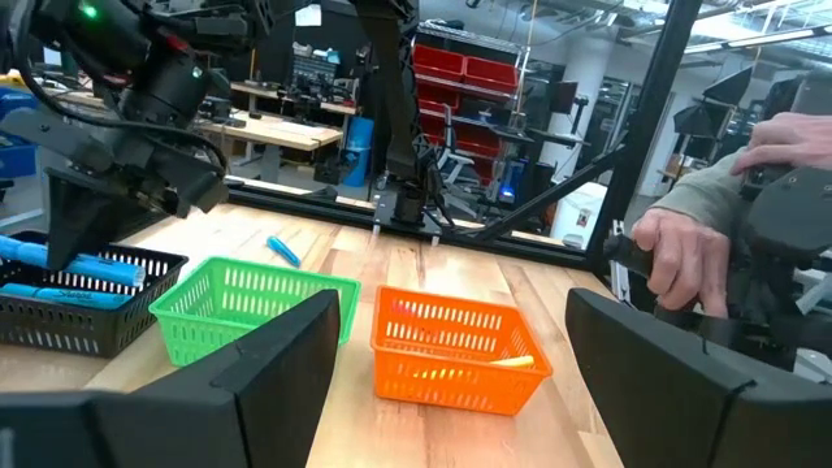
If this photo were placed immediately to the left of another photo, would the slim blue plastic marker at pixel (x=102, y=268) be closer to the join than to this photo's outer edge? Answer in JSON. -> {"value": "no"}
Which side of the slim blue plastic marker at pixel (x=102, y=268), right or left, should a spoon go if it must sit between the slim blue plastic marker at pixel (x=102, y=268) and the yellow marker at pixel (x=524, y=362) in the picture? Answer in JSON. -> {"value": "right"}
Should a rope on the black basket at pixel (x=42, y=324) be pulled leftwards to centre it in the frame? Answer in JSON. -> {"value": "no"}
